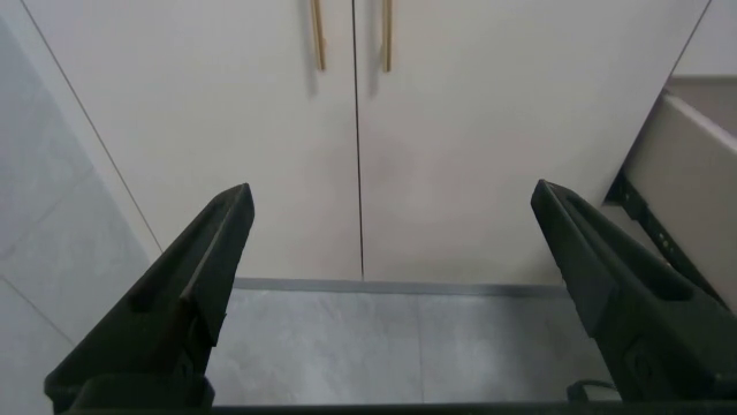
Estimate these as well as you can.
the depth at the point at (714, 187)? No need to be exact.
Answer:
approximately 44 cm
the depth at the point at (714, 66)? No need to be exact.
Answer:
approximately 48 cm
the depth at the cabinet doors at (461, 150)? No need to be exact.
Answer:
approximately 58 cm
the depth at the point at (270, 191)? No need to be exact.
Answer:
approximately 64 cm
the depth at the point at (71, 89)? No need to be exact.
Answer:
approximately 52 cm
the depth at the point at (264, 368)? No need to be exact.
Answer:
approximately 79 cm
